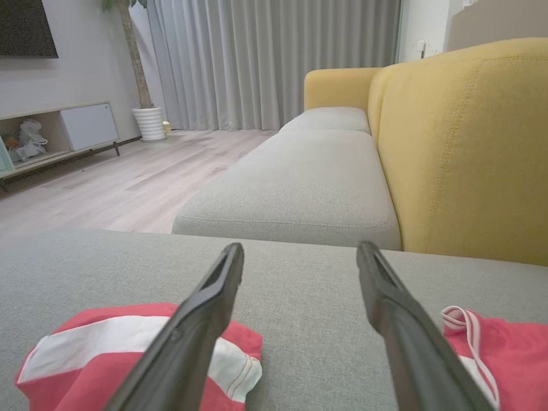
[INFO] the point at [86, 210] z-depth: 6 ft.
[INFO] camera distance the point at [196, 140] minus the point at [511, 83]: 10 ft.
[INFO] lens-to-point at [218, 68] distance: 12 ft.
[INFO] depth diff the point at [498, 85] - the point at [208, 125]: -12 ft.
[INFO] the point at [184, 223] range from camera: 2 ft.
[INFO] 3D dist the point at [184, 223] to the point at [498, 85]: 2 ft.
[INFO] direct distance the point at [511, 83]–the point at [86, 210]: 6 ft.
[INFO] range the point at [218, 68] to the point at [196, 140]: 4 ft.
